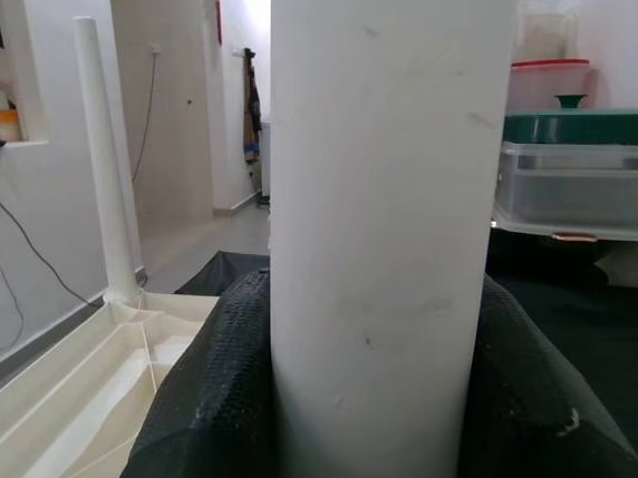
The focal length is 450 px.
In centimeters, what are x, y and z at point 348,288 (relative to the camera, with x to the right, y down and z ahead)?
(0.4, 0.6, 5.9)

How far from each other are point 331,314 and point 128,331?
21.74 inches

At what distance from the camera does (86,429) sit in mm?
407

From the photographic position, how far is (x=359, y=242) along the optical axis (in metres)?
0.059

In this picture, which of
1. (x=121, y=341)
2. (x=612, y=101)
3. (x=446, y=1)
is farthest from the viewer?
(x=612, y=101)

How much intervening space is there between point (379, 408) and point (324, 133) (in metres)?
0.038

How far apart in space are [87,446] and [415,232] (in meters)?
0.435

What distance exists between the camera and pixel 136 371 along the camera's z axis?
0.490 m

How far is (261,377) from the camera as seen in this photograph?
0.204 ft

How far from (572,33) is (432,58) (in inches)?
56.43

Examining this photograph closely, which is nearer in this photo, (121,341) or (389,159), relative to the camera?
(389,159)

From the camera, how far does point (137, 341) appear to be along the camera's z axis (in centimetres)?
53.9

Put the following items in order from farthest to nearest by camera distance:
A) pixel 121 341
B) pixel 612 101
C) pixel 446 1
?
pixel 612 101 → pixel 121 341 → pixel 446 1

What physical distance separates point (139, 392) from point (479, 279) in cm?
47.1

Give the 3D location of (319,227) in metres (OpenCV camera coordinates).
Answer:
(0.000, -0.001, 0.060)

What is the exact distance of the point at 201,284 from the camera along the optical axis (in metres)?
0.748

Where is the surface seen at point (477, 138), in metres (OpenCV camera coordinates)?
(0.021, -0.013, 0.059)

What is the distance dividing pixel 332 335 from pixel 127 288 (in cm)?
62.5

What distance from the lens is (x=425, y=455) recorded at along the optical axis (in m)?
0.065

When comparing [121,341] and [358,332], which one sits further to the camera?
[121,341]

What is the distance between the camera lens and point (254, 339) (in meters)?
0.065

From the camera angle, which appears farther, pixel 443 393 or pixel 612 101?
pixel 612 101

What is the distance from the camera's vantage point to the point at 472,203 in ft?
0.196
